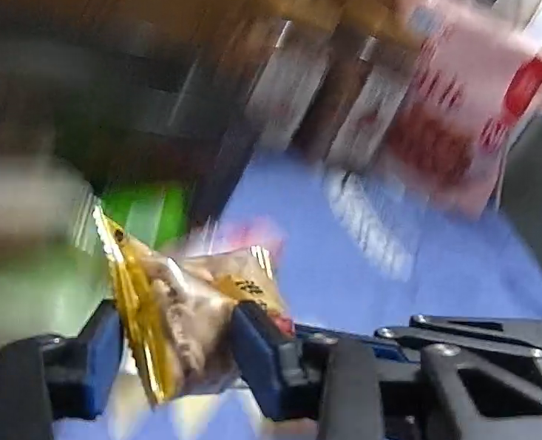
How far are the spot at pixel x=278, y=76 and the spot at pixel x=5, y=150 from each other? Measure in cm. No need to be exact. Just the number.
28
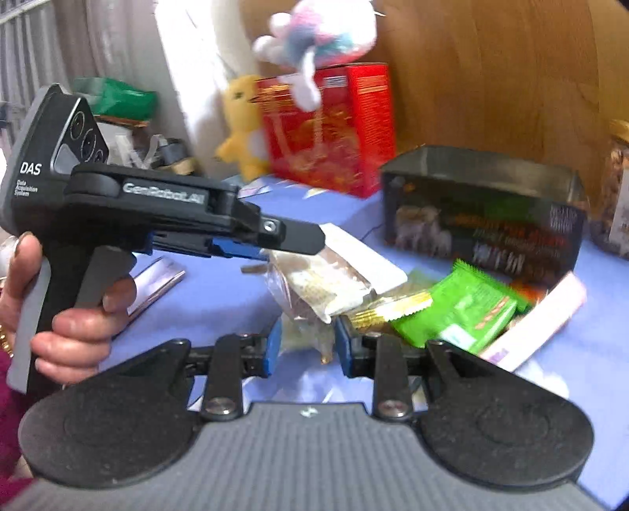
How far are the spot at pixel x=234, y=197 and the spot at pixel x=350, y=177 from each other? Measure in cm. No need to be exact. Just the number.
33
